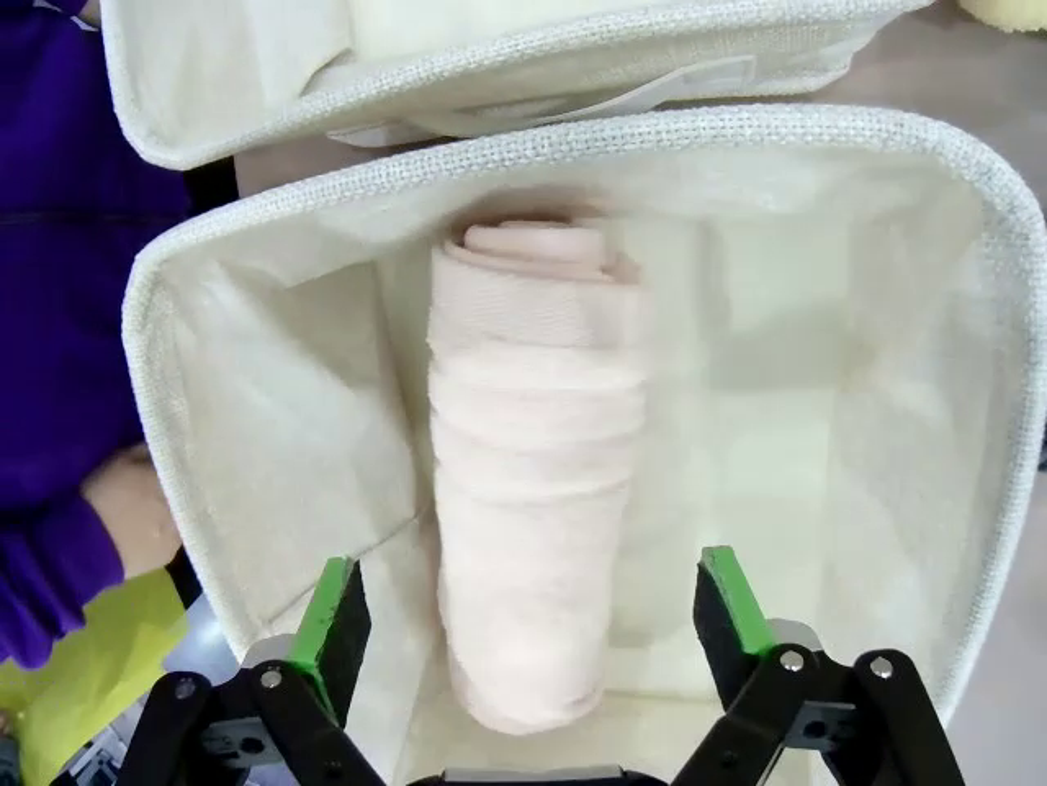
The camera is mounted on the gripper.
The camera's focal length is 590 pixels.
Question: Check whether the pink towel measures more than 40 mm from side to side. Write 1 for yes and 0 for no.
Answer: 1

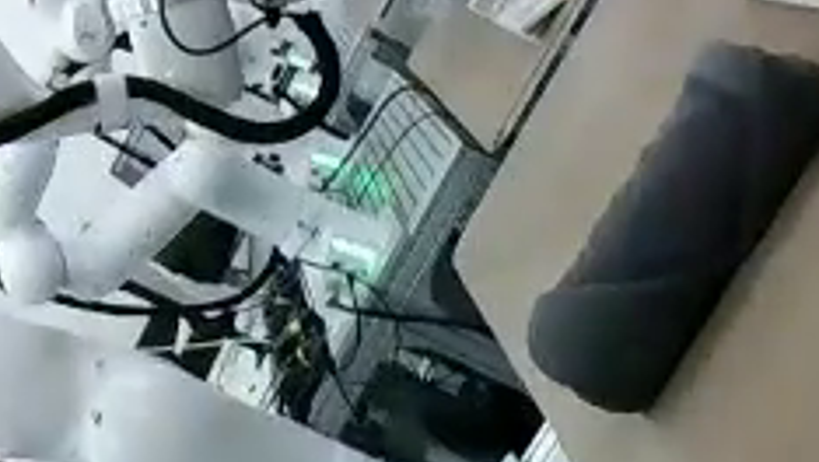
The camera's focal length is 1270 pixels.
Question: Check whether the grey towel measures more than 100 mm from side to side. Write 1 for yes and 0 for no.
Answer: 0

